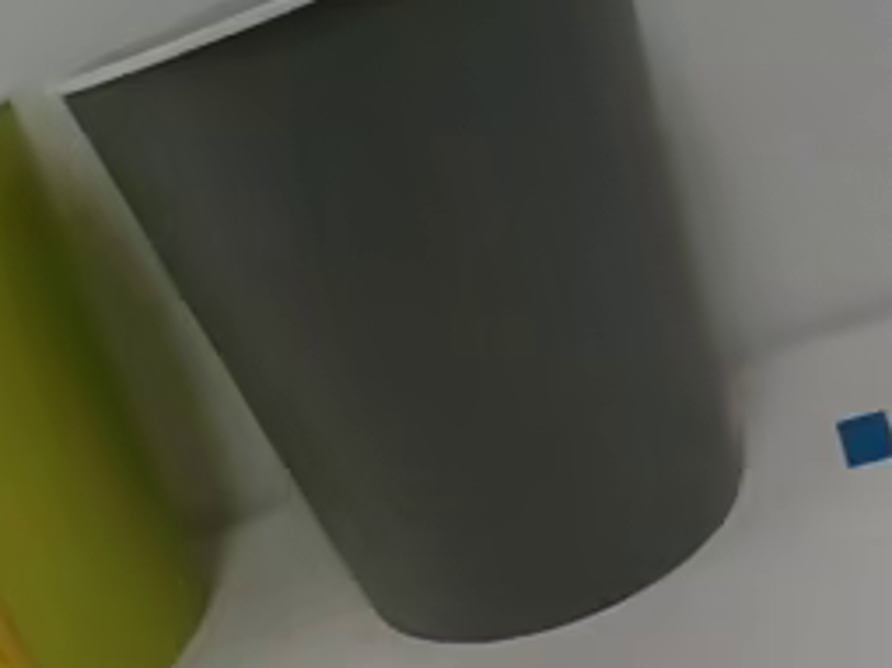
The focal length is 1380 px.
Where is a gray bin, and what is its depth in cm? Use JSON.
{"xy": [449, 243], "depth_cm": 41.7}
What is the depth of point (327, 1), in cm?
37.7
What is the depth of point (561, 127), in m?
0.42
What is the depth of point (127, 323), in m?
0.63
